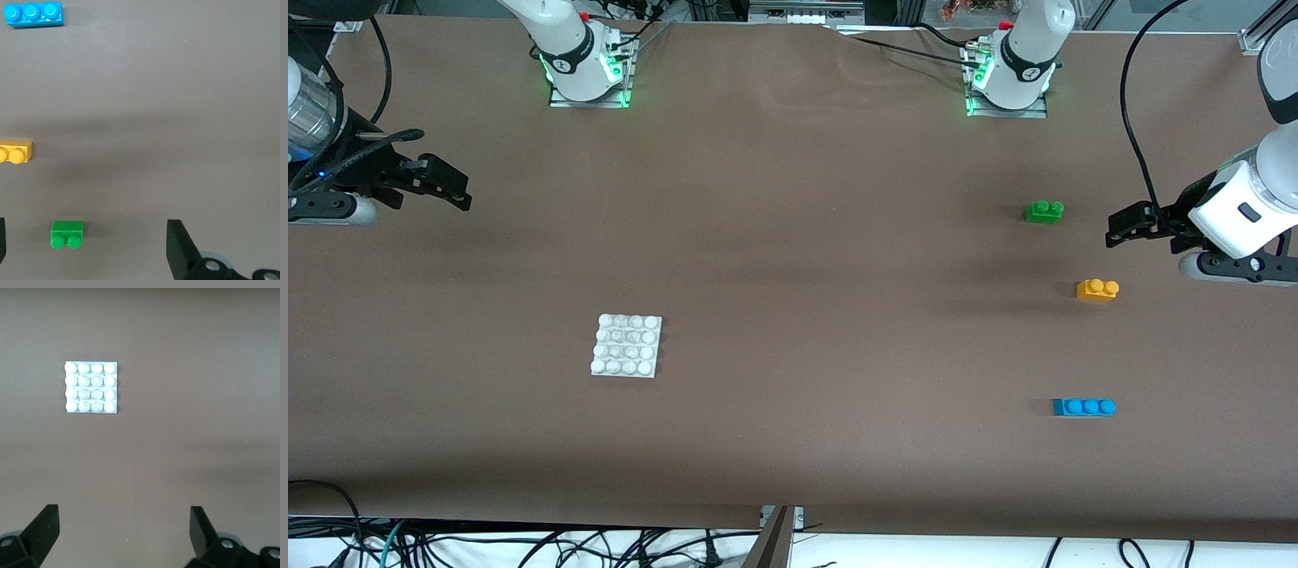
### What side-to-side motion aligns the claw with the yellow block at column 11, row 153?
15.5 centimeters left.

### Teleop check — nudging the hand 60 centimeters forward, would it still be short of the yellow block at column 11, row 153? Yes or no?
No.

